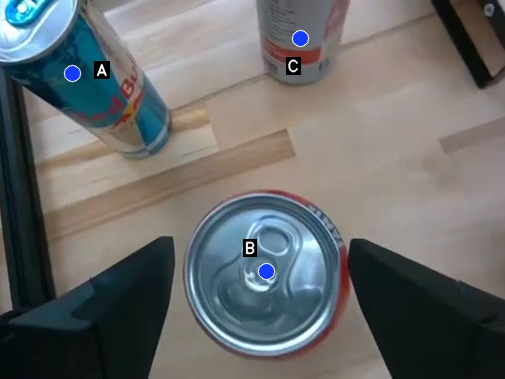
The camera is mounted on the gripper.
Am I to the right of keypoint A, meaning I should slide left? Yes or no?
Yes.
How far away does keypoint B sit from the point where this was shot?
122 millimeters.
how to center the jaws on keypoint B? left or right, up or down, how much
Right by 3 millimeters / down by 13 millimeters.
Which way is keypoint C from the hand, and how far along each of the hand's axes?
Right by 31 millimeters / up by 73 millimeters / forward by 126 millimeters.
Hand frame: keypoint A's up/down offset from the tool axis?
Up by 54 millimeters.
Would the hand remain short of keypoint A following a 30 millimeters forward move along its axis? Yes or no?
Yes.
